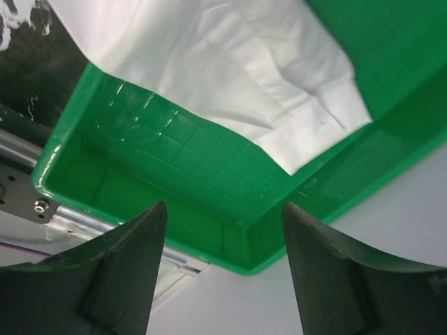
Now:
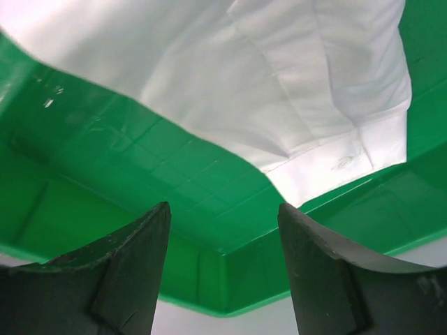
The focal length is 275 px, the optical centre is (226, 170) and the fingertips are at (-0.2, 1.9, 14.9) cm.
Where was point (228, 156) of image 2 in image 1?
[229, 134]
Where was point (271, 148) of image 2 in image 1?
[258, 123]
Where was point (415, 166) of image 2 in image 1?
[381, 125]
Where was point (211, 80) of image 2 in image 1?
[201, 76]
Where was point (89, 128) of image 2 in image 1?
[130, 126]
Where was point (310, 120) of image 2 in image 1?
[278, 96]
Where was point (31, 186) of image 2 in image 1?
[96, 172]
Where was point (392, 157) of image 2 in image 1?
[357, 118]
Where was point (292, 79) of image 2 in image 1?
[253, 67]
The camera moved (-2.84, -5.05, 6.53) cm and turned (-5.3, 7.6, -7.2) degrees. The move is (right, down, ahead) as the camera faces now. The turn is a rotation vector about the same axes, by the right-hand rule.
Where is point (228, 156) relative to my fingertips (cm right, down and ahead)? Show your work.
Same point in image 1: (229, 134)
Lens distortion: small
With the camera's turn undone = (229, 134) rotated by (5.3, -7.6, 7.2) degrees = (198, 106)
Parallax in y = 106 − 156 = -50 px
Pixels from centre = 106 − 170 = -64 px
Depth = (focal length × move down − pixels from centre × move ahead) / parallax = (275 × (-5.05) − (-64) × 6.53) / (-50) = (-1388.75 − (-417.92)) / (-50) = -970.83 / (-50) = 19.4 cm
Right of the camera = (x − centre x) × depth / focal length = (228 − 226) × 19.4 / 275 = 0.1 cm
Down from the camera = (y − centre y) × depth / focal length = (156 − 170) × 19.4 / 275 = -1.0 cm
From the fingertips = (right, down, depth) − fingertips = (0.1, -1.0, 19.4) − (-0.2, 1.9, 14.9) = (0.3, -2.9, 4.5) cm
Between the fingers? no
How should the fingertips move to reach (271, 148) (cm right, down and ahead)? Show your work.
Same point in image 1: (258, 123)
Lens distortion: small
With the camera's turn undone = (258, 123) rotated by (5.3, -7.6, 7.2) degrees = (229, 99)
Parallax in y = 99 − 148 = -49 px
Pixels from centre = 99 − 170 = -71 px
Depth = (focal length × move down − pixels from centre × move ahead) / parallax = (275 × (-5.05) − (-71) × 6.53) / (-49) = (-1388.75 − (-463.63)) / (-49) = -925.12 / (-49) = 18.9 cm
Right of the camera = (x − centre x) × depth / focal length = (271 − 226) × 18.9 / 275 = 3.1 cm
Down from the camera = (y − centre y) × depth / focal length = (148 − 170) × 18.9 / 275 = -1.5 cm
From the fingertips = (right, down, depth) − fingertips = (3.1, -1.5, 18.9) − (-0.2, 1.9, 14.9) = (3.3, -3.4, 4.0) cm
Between the fingers? no
